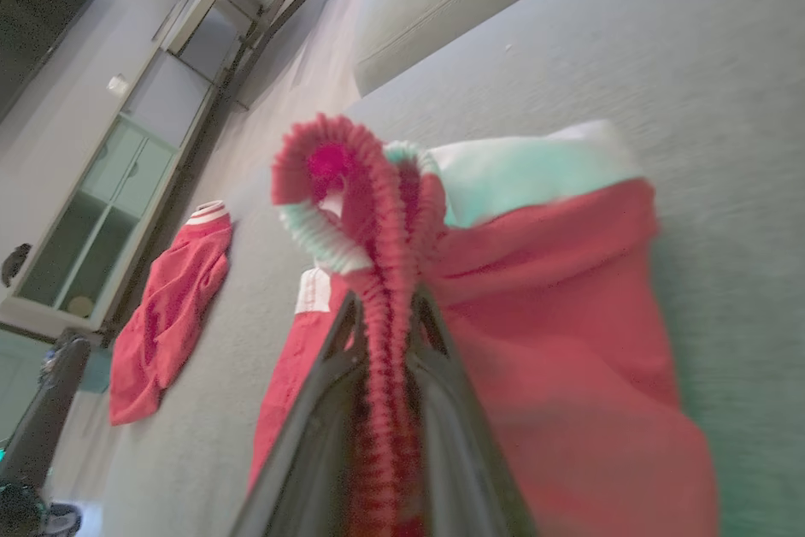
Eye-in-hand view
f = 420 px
The longest visible dimension of the garment seen at <156, 341> is 26 centimetres.
The garment seen at <156, 341> has a depth from the camera of 43 centimetres.
